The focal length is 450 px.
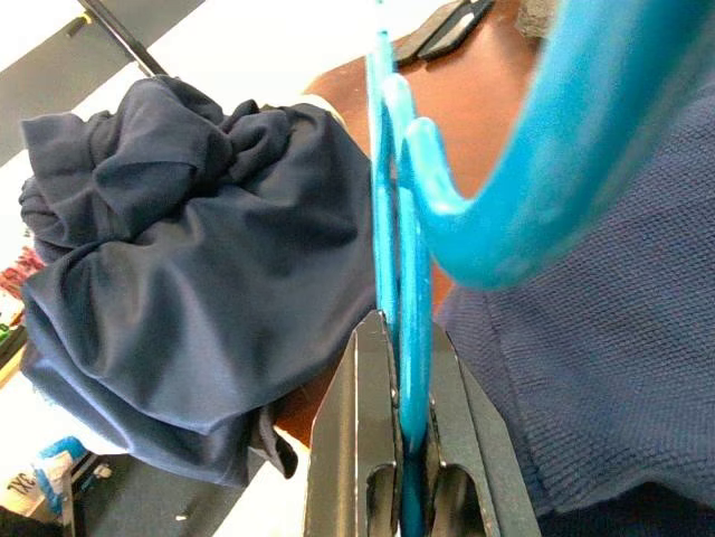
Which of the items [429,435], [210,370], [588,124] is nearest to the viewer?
[588,124]

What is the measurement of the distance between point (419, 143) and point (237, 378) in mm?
220

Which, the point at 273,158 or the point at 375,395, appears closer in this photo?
the point at 375,395

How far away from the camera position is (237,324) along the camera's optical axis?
0.266 meters

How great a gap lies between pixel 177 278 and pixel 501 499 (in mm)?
241

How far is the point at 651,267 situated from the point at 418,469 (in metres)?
0.085

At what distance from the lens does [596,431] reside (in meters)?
0.096

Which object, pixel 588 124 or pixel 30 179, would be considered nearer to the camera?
pixel 588 124

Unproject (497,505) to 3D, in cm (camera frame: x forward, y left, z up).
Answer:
(6.1, -1.9, -3.3)

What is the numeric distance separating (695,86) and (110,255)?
0.303m

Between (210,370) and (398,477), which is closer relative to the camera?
(398,477)

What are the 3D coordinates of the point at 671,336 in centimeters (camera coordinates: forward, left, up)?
(10.5, -7.4, -1.8)

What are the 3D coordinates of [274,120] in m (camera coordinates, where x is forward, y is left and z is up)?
(0.354, 0.063, 0.109)

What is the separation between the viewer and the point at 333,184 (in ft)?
1.175

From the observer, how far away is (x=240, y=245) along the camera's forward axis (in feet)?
0.954

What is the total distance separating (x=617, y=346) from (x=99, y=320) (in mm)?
265

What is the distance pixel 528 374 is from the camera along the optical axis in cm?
11.2

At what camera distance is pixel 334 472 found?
6.6 centimetres

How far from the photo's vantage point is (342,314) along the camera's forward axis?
0.290 meters

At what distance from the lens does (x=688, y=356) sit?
101 mm

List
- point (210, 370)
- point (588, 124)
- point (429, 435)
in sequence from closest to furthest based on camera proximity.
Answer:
point (588, 124), point (429, 435), point (210, 370)

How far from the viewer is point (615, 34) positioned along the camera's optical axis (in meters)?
0.046

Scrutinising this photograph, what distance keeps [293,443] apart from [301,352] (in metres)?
0.062
